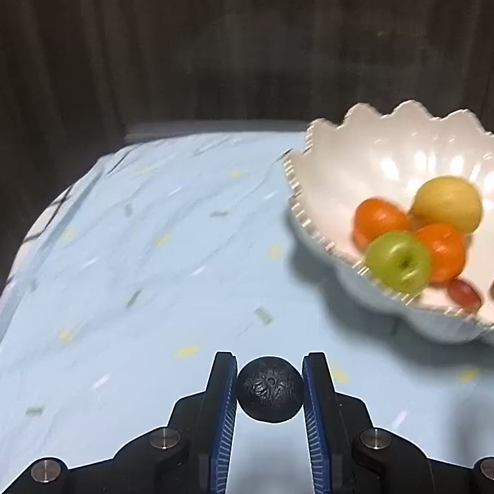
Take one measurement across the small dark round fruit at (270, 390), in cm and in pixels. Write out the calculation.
Actual size ≈ 2.1 cm
Opposite edges: (270, 356), (270, 423)
Apparent size = 423 − 356 = 67 px
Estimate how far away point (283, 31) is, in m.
0.48
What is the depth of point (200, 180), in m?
0.39
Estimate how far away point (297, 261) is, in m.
0.31
